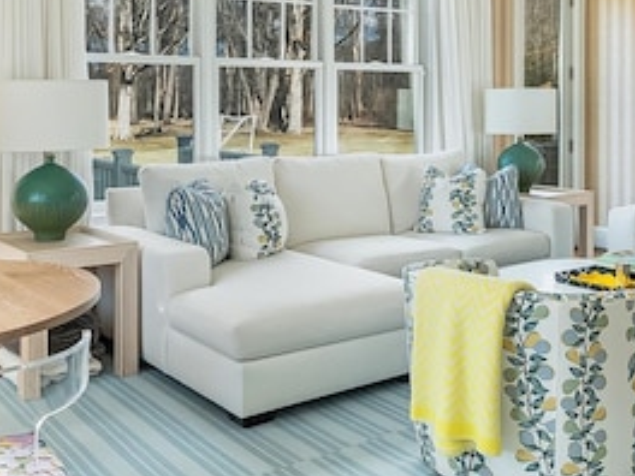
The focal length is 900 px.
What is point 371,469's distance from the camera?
3.12 metres

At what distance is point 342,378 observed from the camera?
12.2ft

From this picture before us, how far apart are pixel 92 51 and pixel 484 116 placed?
2.70 m

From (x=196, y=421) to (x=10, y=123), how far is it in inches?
59.1

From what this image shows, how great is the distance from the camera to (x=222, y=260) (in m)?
4.37

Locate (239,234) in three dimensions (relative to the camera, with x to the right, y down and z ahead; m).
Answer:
(-0.37, -0.03, 4.40)

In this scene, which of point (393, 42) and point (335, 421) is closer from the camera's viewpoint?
point (335, 421)

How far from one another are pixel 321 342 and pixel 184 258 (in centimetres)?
70

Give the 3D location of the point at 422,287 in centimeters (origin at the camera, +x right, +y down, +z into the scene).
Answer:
(33, 15, 284)

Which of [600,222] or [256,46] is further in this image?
[600,222]

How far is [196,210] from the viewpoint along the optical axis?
13.9 ft

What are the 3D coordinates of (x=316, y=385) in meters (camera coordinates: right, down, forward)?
(0.00, 0.57, 3.65)

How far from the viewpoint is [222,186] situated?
4549mm

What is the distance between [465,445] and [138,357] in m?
1.88

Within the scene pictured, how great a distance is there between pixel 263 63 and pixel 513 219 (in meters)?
1.77

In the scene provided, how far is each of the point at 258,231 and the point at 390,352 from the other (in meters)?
0.93

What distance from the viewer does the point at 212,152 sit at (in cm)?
527

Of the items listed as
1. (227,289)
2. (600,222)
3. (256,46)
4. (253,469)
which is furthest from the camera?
(600,222)

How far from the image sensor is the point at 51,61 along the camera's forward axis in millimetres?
4489

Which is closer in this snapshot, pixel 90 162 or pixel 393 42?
pixel 90 162

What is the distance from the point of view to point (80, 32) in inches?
179

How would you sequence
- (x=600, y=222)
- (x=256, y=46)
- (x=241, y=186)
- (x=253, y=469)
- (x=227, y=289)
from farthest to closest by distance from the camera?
(x=600, y=222), (x=256, y=46), (x=241, y=186), (x=227, y=289), (x=253, y=469)

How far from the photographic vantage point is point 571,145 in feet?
23.0
